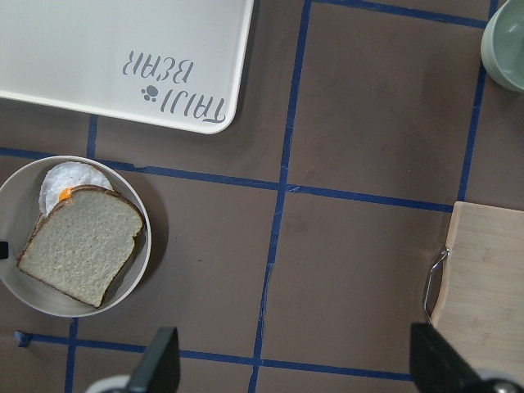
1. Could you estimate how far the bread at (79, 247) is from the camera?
45.6cm
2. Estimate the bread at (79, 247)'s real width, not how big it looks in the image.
10.2cm
